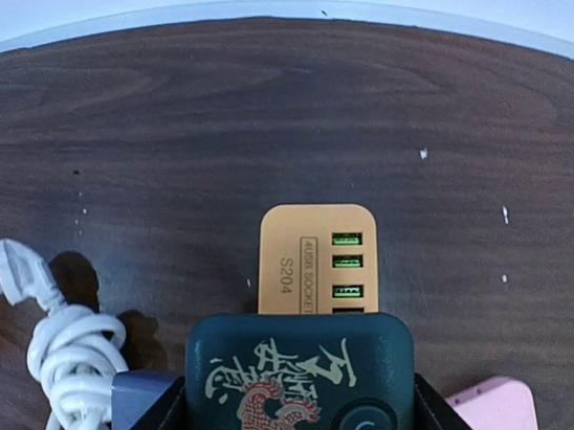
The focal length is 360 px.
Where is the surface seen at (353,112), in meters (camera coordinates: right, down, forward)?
(0.038, -0.058, 0.195)

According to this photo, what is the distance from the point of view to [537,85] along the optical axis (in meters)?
0.193

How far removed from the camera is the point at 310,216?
0.488ft

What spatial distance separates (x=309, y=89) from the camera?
0.200 metres

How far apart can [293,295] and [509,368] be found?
0.129 metres

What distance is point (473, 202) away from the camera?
0.178 meters

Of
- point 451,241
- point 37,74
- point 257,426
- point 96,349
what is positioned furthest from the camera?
point 37,74

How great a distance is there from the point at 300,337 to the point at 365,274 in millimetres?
68

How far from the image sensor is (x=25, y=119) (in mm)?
214

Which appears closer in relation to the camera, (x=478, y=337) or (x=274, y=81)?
(x=478, y=337)

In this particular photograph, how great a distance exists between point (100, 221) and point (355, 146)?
0.153m

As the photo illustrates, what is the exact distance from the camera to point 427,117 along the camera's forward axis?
191mm

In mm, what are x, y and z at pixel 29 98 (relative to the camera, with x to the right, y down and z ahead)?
(-203, -90, 218)

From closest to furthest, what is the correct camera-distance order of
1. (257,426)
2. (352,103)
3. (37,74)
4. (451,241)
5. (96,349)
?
1. (257,426)
2. (96,349)
3. (451,241)
4. (352,103)
5. (37,74)

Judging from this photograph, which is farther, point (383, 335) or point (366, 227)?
point (366, 227)

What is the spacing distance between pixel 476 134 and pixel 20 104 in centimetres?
32.9

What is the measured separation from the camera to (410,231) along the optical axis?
176 mm

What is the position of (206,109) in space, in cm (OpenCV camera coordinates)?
(-4.8, -6.3, 20.1)

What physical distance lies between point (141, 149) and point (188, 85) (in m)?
0.049

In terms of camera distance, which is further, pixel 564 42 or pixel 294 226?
pixel 564 42

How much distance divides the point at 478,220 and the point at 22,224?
28.2cm

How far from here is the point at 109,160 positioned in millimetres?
198

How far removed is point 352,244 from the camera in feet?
0.473
